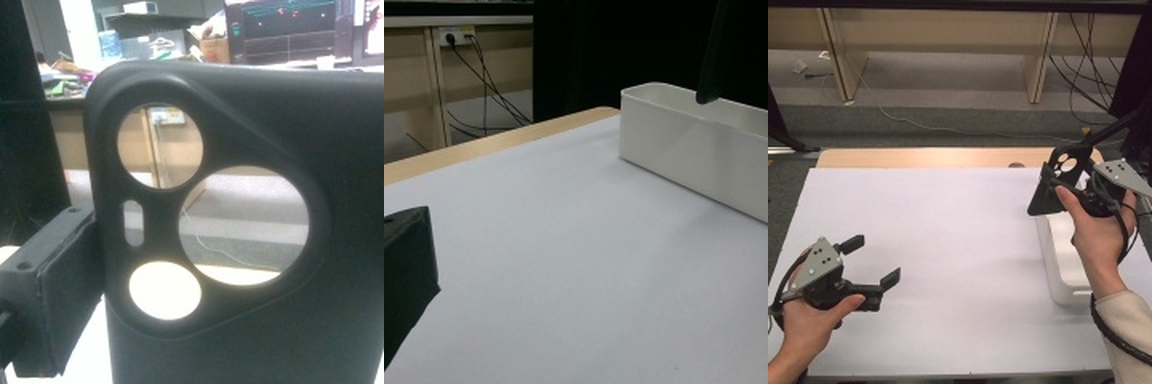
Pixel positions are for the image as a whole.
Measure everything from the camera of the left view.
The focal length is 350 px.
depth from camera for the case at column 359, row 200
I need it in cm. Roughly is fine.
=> approx. 7 cm
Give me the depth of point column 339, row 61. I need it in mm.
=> approx. 1611 mm
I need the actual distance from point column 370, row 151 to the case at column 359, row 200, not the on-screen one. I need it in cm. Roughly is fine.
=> approx. 1 cm
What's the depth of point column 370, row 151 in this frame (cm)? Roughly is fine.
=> approx. 7 cm
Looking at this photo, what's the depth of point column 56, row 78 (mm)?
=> approx. 1907 mm
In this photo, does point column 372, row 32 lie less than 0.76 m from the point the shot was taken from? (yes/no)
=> no
